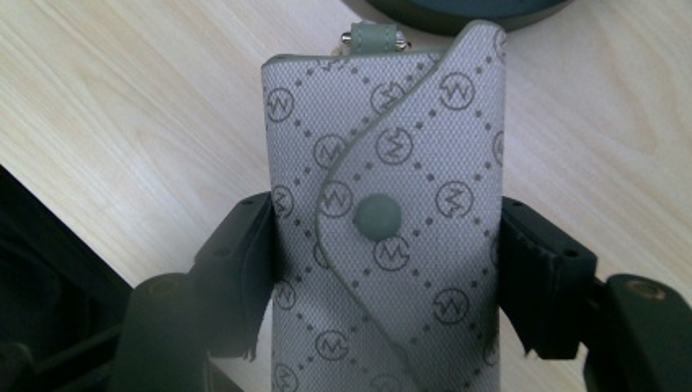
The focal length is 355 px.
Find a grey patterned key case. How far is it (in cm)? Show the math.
Pixel: (389, 221)
Opposite edges: (275, 207), (500, 207)
Span in the image = 500 - 275 = 225 px
True span: about 5.2 cm
Distance = focal length * true span / span in the image = 355 * 5.2 / 225 = 8.2 cm
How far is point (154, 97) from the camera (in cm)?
18.0
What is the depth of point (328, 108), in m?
0.079
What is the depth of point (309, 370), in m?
0.085
